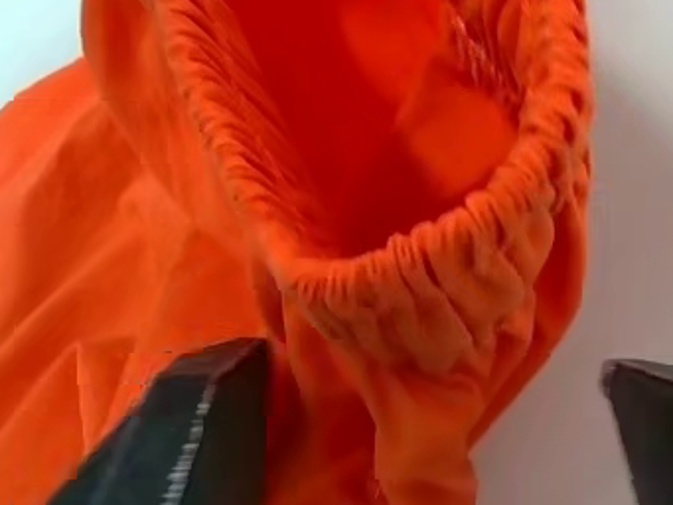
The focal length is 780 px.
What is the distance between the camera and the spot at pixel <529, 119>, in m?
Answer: about 0.076 m
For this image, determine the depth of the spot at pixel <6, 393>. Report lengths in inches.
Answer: about 8.3 in
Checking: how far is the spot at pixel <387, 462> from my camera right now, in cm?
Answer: about 8.7 cm
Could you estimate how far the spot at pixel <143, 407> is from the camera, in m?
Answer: about 0.072 m
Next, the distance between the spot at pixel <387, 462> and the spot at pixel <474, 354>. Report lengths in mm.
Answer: about 16 mm
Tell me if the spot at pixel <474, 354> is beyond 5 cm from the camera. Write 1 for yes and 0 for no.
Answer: 1
